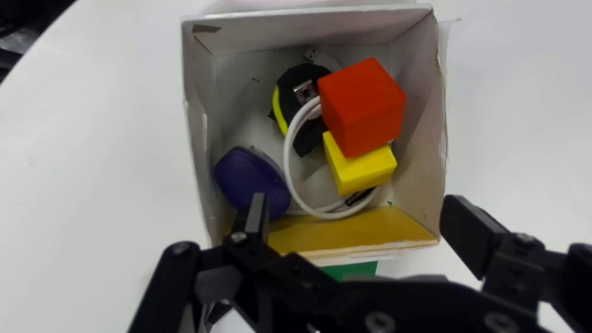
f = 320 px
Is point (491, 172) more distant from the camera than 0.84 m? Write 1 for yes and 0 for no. 0
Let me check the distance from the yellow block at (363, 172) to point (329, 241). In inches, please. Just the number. 2.6
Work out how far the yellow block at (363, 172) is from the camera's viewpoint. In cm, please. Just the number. 26.8
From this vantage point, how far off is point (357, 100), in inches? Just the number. 9.0
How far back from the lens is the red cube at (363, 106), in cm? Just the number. 22.6
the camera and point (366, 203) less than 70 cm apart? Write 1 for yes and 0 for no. 1
